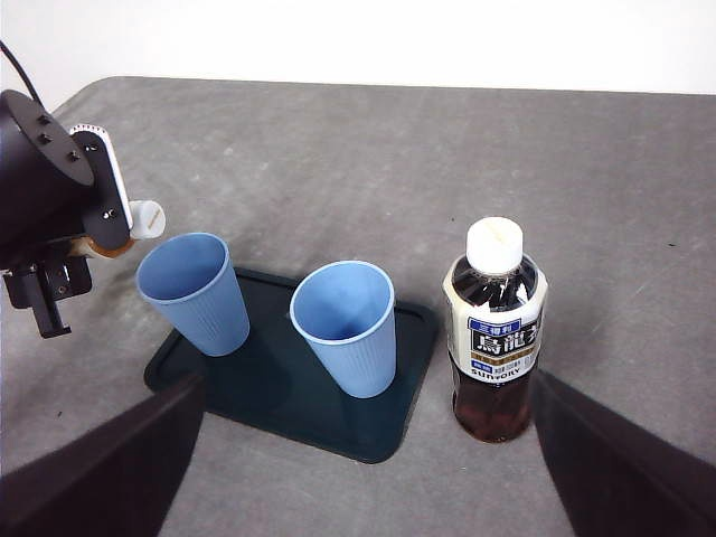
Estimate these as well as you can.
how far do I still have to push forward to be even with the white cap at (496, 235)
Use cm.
About 16 centimeters
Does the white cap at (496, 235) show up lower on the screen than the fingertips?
No
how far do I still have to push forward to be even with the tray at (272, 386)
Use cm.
About 29 centimeters
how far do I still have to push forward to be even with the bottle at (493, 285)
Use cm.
About 16 centimeters
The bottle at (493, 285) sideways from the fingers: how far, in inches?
Right 3 inches
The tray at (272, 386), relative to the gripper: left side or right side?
Left
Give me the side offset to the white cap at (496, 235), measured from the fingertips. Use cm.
Right 7 centimeters
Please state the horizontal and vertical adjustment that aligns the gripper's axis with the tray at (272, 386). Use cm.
Left 9 centimeters, down 20 centimeters
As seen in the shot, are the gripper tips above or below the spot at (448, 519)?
Above
